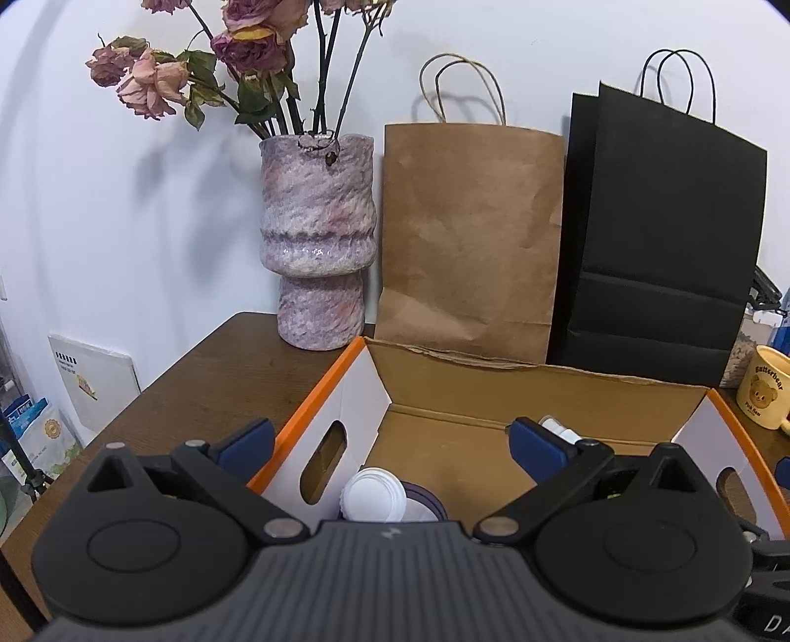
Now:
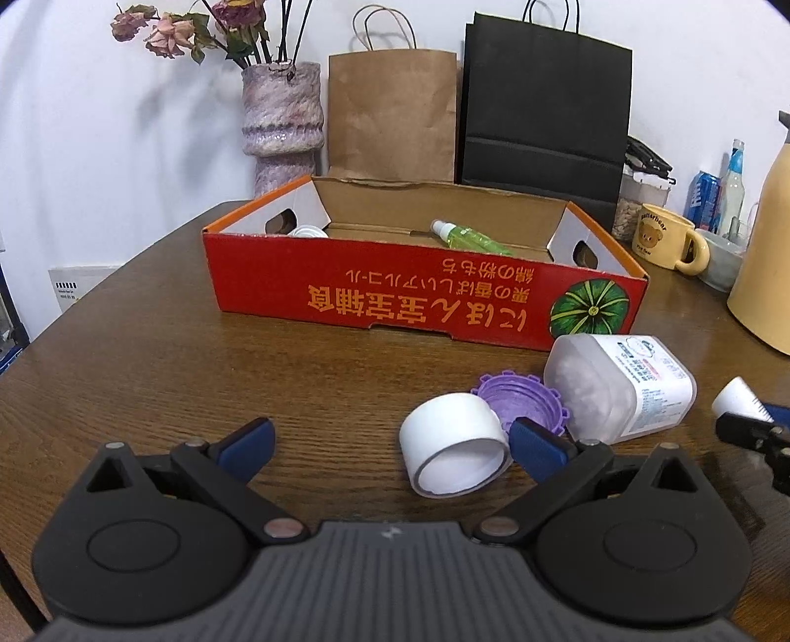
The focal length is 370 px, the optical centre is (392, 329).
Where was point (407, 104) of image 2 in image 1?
[497, 210]
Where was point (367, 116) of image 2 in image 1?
[440, 222]
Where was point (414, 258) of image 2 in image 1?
out of view
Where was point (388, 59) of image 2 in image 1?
[473, 138]
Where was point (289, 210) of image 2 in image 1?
[337, 422]
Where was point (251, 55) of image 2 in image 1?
[273, 118]
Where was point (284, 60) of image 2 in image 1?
[322, 132]
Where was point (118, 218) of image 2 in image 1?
[117, 301]
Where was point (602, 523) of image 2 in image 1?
on the gripper
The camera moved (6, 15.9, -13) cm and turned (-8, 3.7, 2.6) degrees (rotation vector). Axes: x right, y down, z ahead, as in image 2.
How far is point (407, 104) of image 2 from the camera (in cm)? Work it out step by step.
In image 1: (497, 210)
Lens distortion: too large to triangulate
Depth ≈ 48.4 cm
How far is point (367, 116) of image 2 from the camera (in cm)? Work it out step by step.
In image 1: (440, 222)
Lens distortion: too large to triangulate
Depth ≈ 50.5 cm
